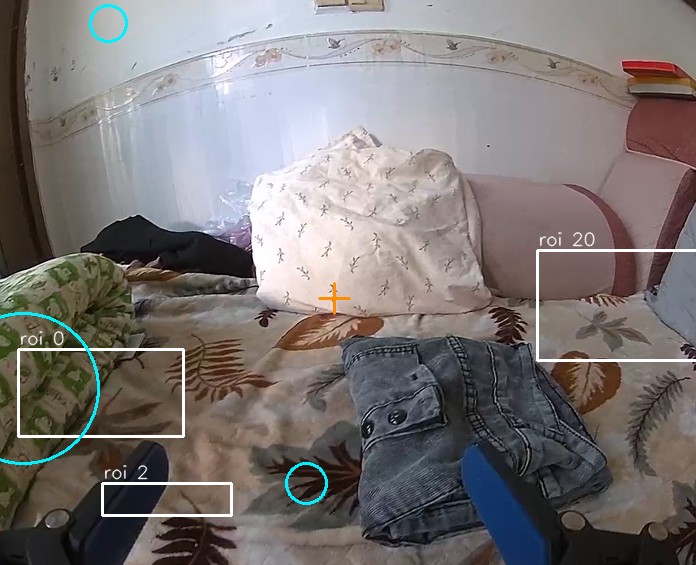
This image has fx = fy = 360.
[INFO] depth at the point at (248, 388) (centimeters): 36.9
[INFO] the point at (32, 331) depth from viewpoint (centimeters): 24.5
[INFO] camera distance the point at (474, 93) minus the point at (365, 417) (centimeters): 53.2
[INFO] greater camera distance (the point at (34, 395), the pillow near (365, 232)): pillow near (365, 232)
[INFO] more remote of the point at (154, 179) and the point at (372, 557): point at (154, 179)
